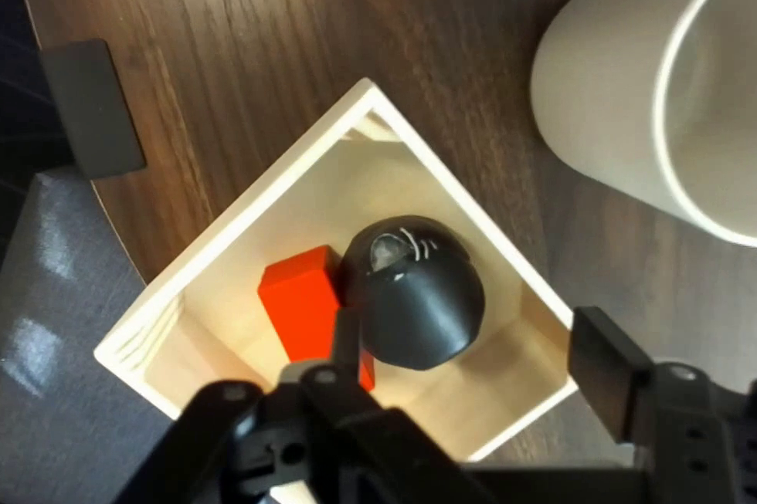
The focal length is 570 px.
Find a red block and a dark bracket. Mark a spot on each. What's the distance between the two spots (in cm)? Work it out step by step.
Red block: pixel (301, 298), depth ≈ 22.9 cm
Dark bracket: pixel (92, 109), depth ≈ 22.3 cm
Difference across the image ≈ 11.1 cm
Depth difference = 22.9 - 22.3 = 0.6 cm
Total distance = sqrt(difference across the image^2 + depth difference^2) = sqrt(11.1^2 + 0.6^2) = 11.1 cm
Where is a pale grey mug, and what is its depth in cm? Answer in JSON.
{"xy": [602, 116], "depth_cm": 16.3}
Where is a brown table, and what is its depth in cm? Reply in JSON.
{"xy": [239, 79], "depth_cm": 22.3}
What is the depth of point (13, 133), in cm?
105.9
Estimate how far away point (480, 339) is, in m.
0.269
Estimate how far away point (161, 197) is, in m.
0.238
